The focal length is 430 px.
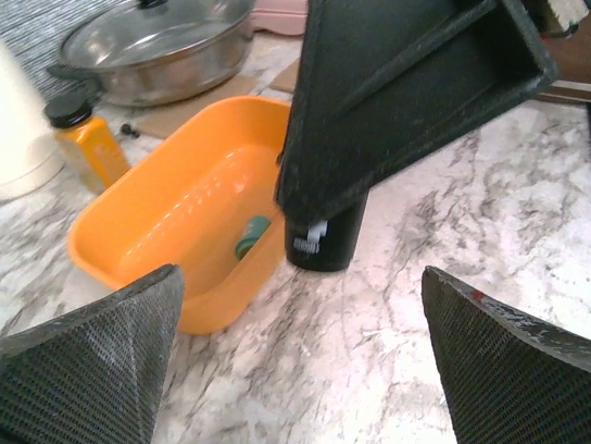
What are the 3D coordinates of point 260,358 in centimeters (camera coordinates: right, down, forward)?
(-2.7, 10.5, 32.7)

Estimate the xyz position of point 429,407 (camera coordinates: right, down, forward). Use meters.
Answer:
(0.092, 0.127, 0.287)

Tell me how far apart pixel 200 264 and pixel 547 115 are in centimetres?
41.2

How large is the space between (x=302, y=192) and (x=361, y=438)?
220mm

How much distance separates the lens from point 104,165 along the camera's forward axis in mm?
444

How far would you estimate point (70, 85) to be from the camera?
2.064 ft

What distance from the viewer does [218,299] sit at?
0.303m

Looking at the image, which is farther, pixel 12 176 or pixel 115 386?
pixel 12 176

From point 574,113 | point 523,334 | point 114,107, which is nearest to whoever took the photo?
point 523,334

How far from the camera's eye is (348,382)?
306 millimetres

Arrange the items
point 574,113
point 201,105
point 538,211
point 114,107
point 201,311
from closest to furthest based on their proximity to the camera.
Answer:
point 201,311 → point 538,211 → point 574,113 → point 201,105 → point 114,107

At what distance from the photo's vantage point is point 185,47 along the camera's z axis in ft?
1.614

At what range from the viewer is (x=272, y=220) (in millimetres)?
415

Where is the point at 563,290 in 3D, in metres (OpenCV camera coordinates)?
(0.213, 0.054, 0.330)

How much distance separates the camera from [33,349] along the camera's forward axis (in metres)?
0.078

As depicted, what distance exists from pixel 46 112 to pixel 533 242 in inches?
18.23

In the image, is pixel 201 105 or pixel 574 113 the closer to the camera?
pixel 574 113

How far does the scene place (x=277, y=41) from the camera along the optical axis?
666 millimetres

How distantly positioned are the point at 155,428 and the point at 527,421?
28.9cm

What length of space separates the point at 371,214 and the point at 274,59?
13.37 inches

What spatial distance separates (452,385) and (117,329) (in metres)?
0.090

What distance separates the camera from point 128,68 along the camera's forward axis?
49.7 cm
